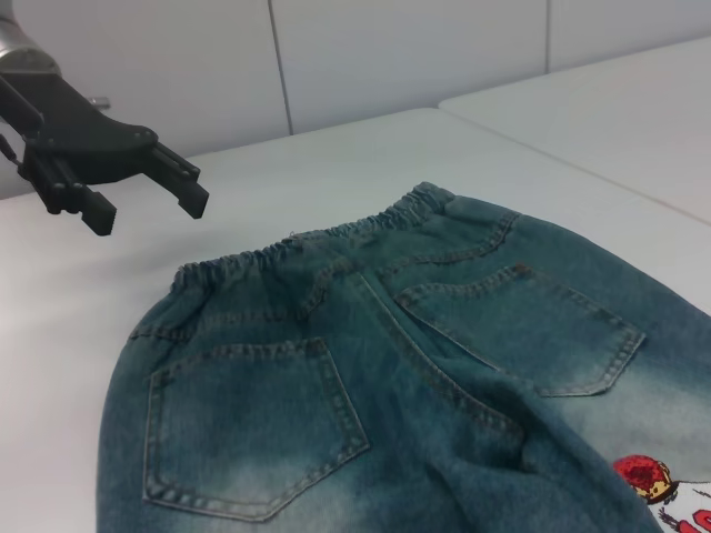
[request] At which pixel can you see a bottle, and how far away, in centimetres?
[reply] Not visible.
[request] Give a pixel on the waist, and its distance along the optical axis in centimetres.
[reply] 323,250, 53.2 cm
